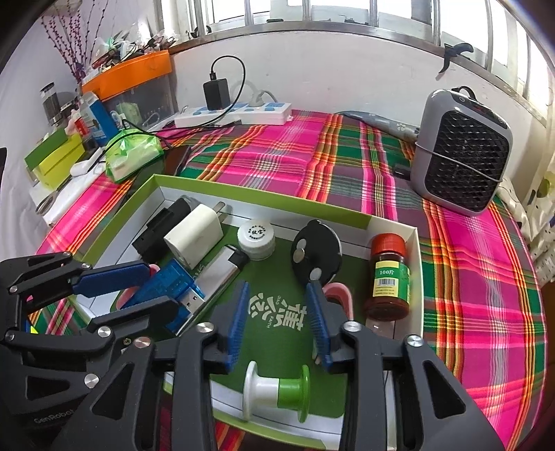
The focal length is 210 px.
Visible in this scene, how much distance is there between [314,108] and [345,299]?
0.444 metres

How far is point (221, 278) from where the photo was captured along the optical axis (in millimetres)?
141

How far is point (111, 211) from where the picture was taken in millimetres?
227

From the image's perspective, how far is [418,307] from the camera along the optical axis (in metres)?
0.099

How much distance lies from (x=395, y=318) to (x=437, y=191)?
0.156 m

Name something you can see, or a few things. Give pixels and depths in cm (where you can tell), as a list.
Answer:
- shallow green-rimmed box (260, 194): 16.1 cm
- white-and-green spool (278, 392): 8.3 cm
- orange tray (128, 73)
- blue see-through USB meter (173, 288)

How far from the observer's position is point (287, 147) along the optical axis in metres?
0.290

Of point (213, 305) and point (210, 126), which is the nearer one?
point (213, 305)

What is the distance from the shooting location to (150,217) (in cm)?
19.3

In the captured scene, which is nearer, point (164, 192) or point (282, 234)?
point (282, 234)

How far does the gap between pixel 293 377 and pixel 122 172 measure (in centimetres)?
33.2

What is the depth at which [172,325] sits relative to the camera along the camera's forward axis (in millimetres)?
119

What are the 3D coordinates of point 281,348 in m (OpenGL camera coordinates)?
(0.003, -0.072, -0.118)

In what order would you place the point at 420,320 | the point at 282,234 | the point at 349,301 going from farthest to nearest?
the point at 282,234
the point at 349,301
the point at 420,320

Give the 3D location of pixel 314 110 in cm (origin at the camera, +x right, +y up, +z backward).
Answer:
(8.7, 27.8, -42.6)

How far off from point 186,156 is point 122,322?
0.855 ft

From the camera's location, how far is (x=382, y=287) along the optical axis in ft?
0.367

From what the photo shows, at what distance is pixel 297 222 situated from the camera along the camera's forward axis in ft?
0.549
